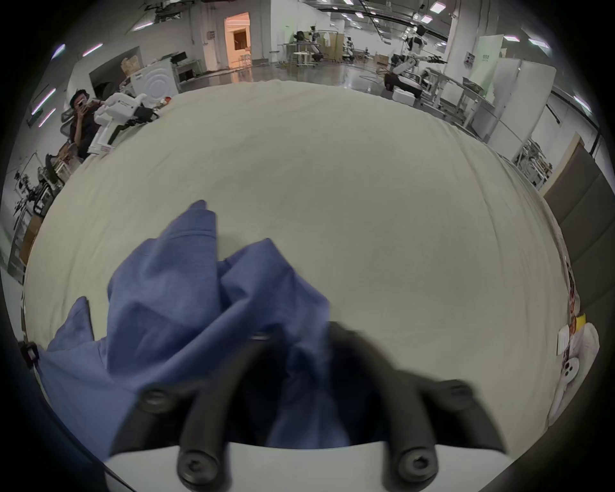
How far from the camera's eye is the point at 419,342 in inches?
3.79

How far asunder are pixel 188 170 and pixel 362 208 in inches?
7.68

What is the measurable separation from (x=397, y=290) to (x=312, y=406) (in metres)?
0.093

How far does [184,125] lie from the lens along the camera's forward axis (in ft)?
0.816

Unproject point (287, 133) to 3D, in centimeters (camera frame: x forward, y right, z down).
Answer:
(21.0, -2.7, -14.9)

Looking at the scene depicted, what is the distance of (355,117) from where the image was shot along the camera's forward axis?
25.5 centimetres

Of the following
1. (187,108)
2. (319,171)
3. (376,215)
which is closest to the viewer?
(376,215)

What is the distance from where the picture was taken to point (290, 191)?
0.155 m

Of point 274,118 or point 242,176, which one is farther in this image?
point 274,118

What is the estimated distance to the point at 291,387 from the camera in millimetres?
81

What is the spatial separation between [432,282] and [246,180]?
185mm

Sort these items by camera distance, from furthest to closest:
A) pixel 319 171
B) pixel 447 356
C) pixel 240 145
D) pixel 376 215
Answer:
pixel 240 145 > pixel 319 171 > pixel 376 215 > pixel 447 356

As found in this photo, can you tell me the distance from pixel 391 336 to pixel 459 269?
0.300ft

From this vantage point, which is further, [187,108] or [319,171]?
[187,108]

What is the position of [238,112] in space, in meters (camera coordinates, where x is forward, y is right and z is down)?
(0.259, -0.127, -0.245)

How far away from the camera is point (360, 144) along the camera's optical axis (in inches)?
8.03

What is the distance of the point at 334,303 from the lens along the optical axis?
11.0 cm

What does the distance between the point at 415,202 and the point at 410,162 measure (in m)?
0.078

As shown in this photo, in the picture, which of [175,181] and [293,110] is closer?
[175,181]

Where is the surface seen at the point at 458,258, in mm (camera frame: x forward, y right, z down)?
(128, 136, 11)

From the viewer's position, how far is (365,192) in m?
0.159

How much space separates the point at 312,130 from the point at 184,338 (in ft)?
0.870

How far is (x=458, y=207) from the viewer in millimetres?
161
